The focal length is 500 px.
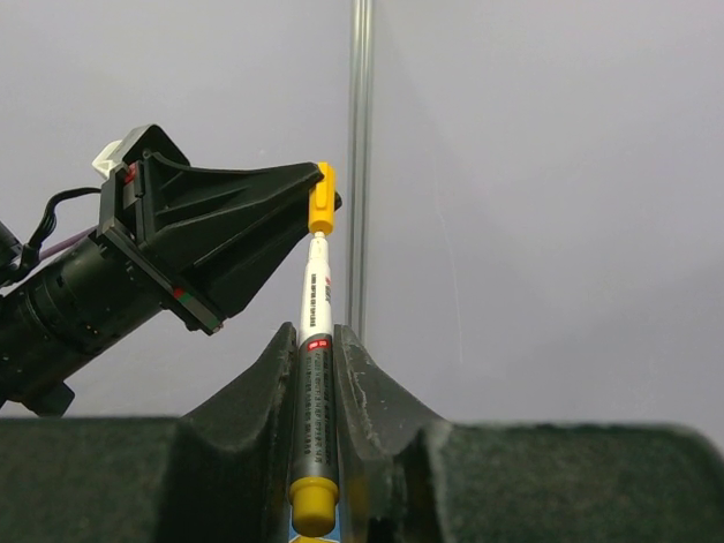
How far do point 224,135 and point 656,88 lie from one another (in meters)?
0.59

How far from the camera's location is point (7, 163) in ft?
1.89

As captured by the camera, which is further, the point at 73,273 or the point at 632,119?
the point at 632,119

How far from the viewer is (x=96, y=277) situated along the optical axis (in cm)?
24.0

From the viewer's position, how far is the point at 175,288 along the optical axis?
23.1cm

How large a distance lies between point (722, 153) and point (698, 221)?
0.260 feet

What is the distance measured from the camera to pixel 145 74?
0.68 meters

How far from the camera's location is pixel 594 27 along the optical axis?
0.68 metres

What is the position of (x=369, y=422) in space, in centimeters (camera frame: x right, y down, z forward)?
(0.1, 2.4, 7.8)

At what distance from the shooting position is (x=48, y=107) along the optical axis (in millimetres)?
601

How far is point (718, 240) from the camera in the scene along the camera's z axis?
2.007 ft

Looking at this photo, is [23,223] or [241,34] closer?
[23,223]

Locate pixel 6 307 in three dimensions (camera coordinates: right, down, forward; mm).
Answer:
(-186, 19, 244)

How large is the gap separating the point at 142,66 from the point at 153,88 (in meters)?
0.03

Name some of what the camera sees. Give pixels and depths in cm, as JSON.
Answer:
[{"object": "marker", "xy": [315, 293], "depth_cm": 16.6}]

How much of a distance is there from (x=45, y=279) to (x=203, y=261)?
0.09 meters

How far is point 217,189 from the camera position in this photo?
0.828 ft

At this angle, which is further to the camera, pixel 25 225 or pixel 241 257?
pixel 25 225
